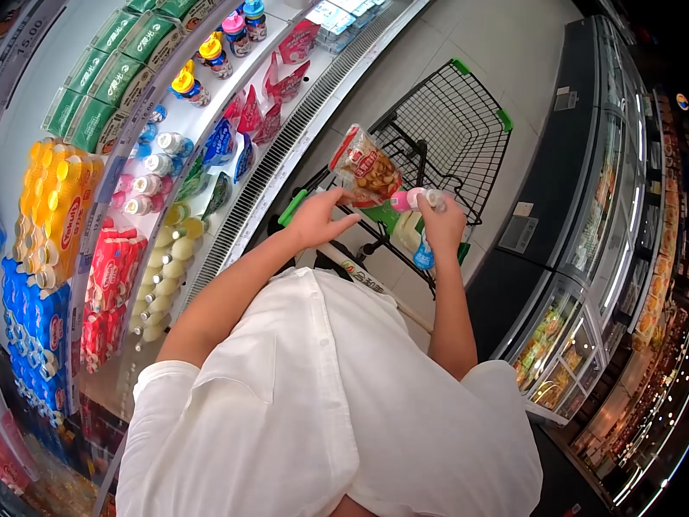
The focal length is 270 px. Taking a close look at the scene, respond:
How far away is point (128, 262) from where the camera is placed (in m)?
0.530

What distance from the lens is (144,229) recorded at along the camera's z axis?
58.9cm

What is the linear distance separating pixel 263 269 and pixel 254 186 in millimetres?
642

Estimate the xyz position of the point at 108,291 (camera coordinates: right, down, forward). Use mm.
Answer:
(-612, 81, 487)

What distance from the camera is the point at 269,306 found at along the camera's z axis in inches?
15.17

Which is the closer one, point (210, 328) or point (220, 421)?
point (220, 421)

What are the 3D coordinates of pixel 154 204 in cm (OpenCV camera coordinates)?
(-47.8, -14.5, 54.2)

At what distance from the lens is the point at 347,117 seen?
1.553m

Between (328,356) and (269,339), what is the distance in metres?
0.076

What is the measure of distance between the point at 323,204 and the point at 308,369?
1.093 feet

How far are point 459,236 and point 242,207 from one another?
0.807 meters

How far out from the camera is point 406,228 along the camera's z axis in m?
0.765

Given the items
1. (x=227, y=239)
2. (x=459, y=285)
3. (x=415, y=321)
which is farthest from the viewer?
(x=227, y=239)

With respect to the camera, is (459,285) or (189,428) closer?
(189,428)

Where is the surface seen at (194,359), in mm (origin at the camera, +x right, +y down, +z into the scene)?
(-211, 143, 314)

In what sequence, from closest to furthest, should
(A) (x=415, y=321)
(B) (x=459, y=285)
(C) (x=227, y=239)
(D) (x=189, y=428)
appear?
(D) (x=189, y=428)
(B) (x=459, y=285)
(A) (x=415, y=321)
(C) (x=227, y=239)

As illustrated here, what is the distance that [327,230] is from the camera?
50.9 centimetres

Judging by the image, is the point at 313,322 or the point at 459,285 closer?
the point at 313,322

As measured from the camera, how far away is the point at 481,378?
1.023 ft

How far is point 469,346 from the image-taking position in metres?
0.444

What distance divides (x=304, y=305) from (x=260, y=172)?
768mm

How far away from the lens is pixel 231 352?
0.285 m

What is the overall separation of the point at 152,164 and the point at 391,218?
69.8 cm
